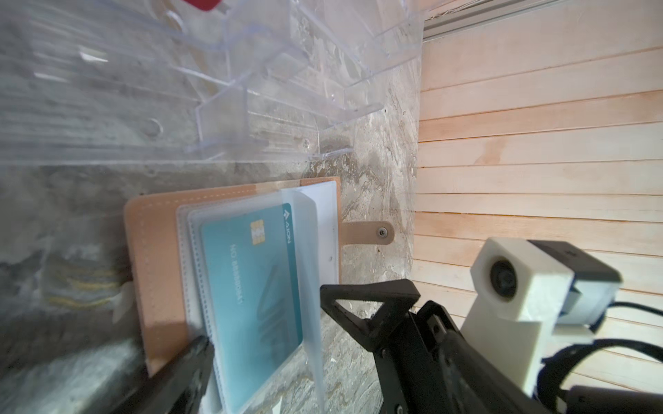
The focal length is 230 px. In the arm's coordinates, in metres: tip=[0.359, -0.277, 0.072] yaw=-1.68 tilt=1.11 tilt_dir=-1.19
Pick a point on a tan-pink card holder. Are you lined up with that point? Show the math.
Tan-pink card holder: at (157, 250)
Spot straight below the gripper: (254, 319)
Gap right in the image ≈ -0.040 m
Gap up in the image ≈ 0.038 m
Image right, in the arm's axes = (cos(yaw), sin(yaw)) = (cos(-1.68), sin(-1.68)) = (-0.109, -0.994)
Image up, in the arm's axes = (-sin(yaw), cos(yaw)) = (0.994, -0.109)
Move = gap right × image right + gap up × image up = -0.040 × (-0.109, -0.994) + 0.038 × (0.994, -0.109) = (0.042, 0.036) m
New position = tip + move = (0.359, -0.277) + (0.042, 0.036) = (0.401, -0.241) m
Distance to move = √(0.042² + 0.036²) = 0.055 m
Lined up (within 0.02 m)? 0.055 ≥ 0.02, so no
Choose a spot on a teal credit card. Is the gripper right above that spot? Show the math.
Teal credit card: at (251, 287)
Spot straight below the gripper: (254, 319)
Gap right in the image ≈ -0.003 m
Gap up in the image ≈ 0.016 m
Image right, in the arm's axes = (cos(yaw), sin(yaw)) = (cos(-1.68), sin(-1.68)) = (-0.109, -0.994)
Image up, in the arm's axes = (-sin(yaw), cos(yaw)) = (0.994, -0.109)
Move = gap right × image right + gap up × image up = -0.003 × (-0.109, -0.994) + 0.016 × (0.994, -0.109) = (0.016, 0.001) m
New position = tip + move = (0.359, -0.277) + (0.016, 0.001) = (0.375, -0.276) m
Distance to move = √(0.016² + 0.001²) = 0.016 m
Lined up (within 0.02 m)? 0.016 < 0.02, so yes
